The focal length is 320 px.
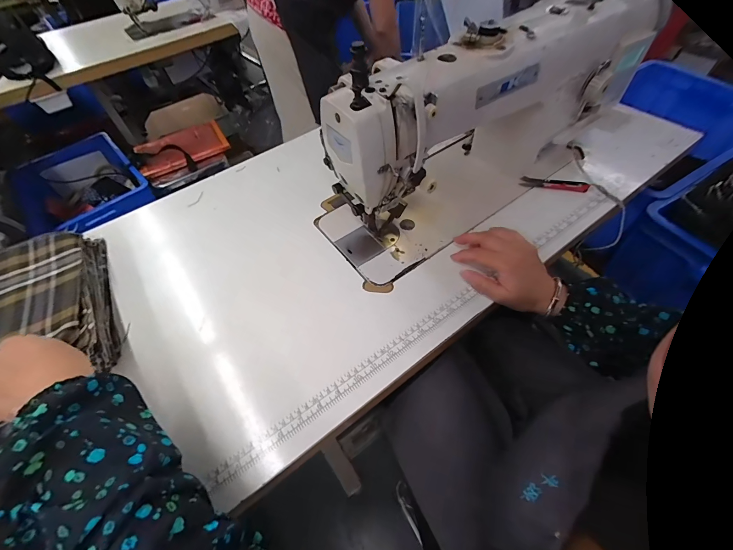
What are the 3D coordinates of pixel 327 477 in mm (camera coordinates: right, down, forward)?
(-108, 572, 905)

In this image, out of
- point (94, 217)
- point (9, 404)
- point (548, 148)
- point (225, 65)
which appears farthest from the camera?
point (225, 65)

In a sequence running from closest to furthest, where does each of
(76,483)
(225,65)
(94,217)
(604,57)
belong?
(76,483), (604,57), (94,217), (225,65)

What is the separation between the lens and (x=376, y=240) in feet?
1.667

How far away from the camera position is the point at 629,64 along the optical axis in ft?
1.670

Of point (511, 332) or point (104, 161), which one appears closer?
point (511, 332)

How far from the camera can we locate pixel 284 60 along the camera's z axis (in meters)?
1.006

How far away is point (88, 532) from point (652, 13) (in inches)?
34.77

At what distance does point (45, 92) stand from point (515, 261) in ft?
4.565

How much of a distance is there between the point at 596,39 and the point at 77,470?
750 millimetres

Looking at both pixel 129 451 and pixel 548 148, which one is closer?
pixel 129 451

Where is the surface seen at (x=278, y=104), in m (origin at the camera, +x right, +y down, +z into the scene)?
(-0.322, -0.629, 1.177)

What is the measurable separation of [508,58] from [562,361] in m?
0.448

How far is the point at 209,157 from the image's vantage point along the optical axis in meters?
1.128

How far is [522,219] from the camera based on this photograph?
50.8 centimetres

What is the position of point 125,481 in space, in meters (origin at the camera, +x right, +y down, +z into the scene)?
(-0.176, 0.151, 0.234)

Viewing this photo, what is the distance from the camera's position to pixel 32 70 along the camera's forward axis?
0.940m

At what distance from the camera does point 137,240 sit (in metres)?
0.528

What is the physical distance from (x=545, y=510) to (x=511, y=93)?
0.444 meters

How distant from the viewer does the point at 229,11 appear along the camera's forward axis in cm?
113.1

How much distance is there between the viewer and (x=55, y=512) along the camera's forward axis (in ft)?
0.713

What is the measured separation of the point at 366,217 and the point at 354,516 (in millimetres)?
834
